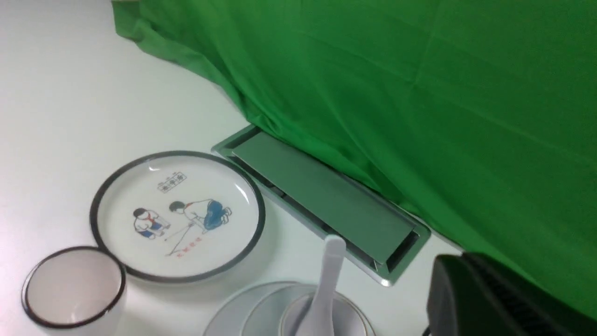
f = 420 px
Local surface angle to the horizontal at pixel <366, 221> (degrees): 1°
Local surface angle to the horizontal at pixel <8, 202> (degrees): 0°
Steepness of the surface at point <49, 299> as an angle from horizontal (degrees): 75°
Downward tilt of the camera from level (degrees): 46°
